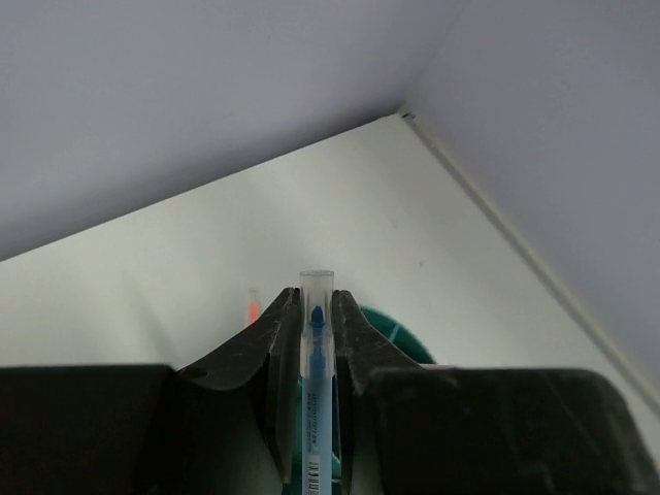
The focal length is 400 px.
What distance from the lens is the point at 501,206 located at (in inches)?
21.26

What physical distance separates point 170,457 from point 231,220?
0.346 metres

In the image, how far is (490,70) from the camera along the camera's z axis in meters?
0.476

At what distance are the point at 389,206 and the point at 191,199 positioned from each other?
0.211 metres

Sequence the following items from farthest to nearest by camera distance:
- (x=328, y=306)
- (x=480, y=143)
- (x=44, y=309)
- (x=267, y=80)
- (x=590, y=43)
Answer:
1. (x=480, y=143)
2. (x=590, y=43)
3. (x=267, y=80)
4. (x=44, y=309)
5. (x=328, y=306)

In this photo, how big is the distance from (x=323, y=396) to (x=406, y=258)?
293mm

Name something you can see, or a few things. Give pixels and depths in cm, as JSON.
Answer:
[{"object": "blue pen", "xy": [315, 340], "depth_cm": 15.0}]

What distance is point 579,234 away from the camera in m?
0.484

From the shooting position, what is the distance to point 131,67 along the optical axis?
0.253 m

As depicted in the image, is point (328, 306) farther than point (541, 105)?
No

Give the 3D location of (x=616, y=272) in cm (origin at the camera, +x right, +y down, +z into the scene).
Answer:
(33.3, 2.3, 47.0)

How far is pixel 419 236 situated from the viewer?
1.480 feet

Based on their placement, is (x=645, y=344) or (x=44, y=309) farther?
(x=645, y=344)

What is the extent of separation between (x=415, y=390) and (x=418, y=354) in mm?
246

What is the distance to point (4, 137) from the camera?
0.239m

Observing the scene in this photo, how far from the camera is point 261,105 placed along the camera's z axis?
1.219 ft

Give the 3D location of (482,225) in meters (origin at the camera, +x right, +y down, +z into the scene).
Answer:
(0.186, -0.035, 0.502)

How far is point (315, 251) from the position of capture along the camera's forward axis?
39.0cm
